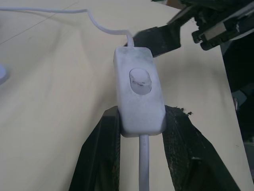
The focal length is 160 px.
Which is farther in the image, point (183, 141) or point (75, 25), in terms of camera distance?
point (75, 25)

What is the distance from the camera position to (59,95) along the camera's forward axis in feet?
0.703

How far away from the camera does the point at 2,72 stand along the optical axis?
203mm

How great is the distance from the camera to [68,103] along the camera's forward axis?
21.0cm

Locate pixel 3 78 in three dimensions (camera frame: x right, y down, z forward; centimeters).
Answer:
(-16.3, -2.3, 20.5)

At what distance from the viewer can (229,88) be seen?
29.8 centimetres

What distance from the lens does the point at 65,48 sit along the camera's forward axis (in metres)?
0.287

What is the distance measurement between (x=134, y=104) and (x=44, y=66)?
0.219m

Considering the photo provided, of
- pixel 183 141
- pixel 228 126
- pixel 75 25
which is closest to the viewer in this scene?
pixel 183 141

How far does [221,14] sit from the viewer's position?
124 millimetres

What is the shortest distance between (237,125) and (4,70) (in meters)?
0.347

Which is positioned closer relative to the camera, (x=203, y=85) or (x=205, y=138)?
(x=205, y=138)

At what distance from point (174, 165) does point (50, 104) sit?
18.0cm

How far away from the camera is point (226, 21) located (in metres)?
0.126

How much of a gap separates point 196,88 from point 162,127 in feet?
0.744

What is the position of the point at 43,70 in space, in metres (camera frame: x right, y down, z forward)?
(-0.130, -0.039, 0.240)

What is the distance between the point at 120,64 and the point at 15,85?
19.0 centimetres

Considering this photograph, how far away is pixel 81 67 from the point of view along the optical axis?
0.850 feet

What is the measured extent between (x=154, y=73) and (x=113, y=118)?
0.038 metres

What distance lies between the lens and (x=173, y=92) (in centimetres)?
26.1

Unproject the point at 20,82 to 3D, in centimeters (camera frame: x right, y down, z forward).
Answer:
(-15.0, -2.0, 21.8)

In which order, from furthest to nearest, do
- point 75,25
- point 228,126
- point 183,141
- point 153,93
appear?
point 75,25, point 228,126, point 153,93, point 183,141
